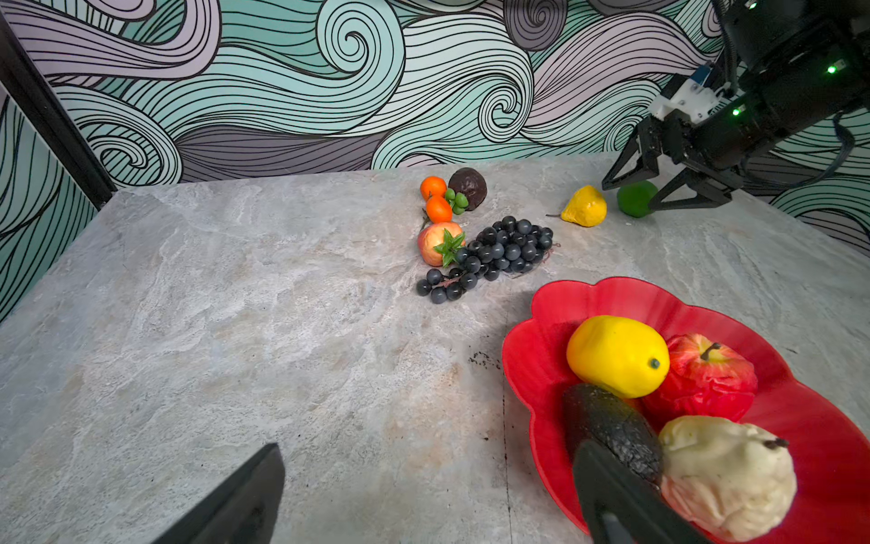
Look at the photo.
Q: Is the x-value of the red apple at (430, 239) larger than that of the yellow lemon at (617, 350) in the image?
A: No
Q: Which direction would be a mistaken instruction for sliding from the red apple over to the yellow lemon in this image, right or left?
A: Left
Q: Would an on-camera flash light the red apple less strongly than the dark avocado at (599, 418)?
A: Yes
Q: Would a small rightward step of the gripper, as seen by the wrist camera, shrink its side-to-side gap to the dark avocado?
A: Yes
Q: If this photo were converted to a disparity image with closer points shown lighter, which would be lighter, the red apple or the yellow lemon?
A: The yellow lemon
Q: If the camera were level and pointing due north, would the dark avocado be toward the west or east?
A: East
